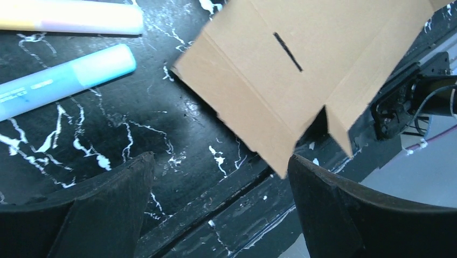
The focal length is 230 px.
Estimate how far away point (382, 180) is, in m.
0.404
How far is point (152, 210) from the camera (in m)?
0.243
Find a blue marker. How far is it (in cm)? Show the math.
Pixel: (39, 88)
Endpoints: (58, 65), (69, 95)
Apparent span = √((69 − 58)² + (95 − 65)²) = 32 px
True span ≈ 2.4 cm
Distance from the camera = focal length × true span ÷ apparent span = 230 × 2.4 ÷ 32 = 17.2 cm
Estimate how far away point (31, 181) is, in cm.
19.4
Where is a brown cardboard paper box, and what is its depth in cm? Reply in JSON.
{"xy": [284, 58], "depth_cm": 27.5}
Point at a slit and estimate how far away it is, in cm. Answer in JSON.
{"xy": [275, 34], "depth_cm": 26.4}
